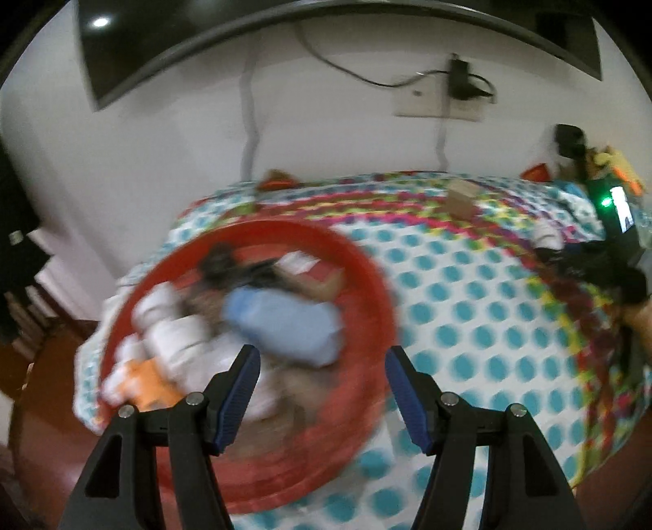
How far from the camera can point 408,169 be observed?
0.425 metres

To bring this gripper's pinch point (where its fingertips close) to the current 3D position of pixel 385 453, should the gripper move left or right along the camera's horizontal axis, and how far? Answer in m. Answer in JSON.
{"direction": "right", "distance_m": 0.047}

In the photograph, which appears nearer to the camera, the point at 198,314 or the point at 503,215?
the point at 198,314

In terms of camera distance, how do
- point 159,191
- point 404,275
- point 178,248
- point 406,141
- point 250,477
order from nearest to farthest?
point 250,477 < point 404,275 < point 178,248 < point 406,141 < point 159,191

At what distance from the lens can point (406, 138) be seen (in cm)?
37.9

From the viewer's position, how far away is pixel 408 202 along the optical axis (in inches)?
14.00

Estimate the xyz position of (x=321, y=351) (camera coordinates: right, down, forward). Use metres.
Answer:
(0.000, 0.053, 0.184)

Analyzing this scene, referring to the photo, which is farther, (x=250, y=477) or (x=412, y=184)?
(x=412, y=184)

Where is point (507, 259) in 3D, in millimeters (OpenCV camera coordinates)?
(234, -28, 251)

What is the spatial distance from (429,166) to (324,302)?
1.170 ft

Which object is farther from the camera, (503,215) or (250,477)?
(503,215)

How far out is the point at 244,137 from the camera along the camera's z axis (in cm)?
39.1

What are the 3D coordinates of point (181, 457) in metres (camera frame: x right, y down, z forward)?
(-0.037, 0.046, 0.046)

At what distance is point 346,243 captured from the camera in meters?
0.252

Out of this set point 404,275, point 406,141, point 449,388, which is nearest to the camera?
point 449,388

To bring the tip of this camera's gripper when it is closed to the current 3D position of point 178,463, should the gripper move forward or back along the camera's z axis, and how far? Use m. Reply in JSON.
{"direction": "back", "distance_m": 0.087}

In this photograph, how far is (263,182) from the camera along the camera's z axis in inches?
17.70

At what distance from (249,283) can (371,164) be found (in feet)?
1.073

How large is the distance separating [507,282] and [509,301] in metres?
0.029

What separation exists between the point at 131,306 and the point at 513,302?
457 mm

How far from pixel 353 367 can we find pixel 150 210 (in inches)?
23.86

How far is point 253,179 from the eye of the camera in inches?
18.03

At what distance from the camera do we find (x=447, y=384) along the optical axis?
175mm

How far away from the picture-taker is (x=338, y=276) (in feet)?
0.809

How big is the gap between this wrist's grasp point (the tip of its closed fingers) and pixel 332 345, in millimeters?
56

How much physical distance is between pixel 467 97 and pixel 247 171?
426 millimetres

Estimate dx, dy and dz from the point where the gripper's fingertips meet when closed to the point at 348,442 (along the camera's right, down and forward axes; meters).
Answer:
(0.016, 0.062, -0.003)
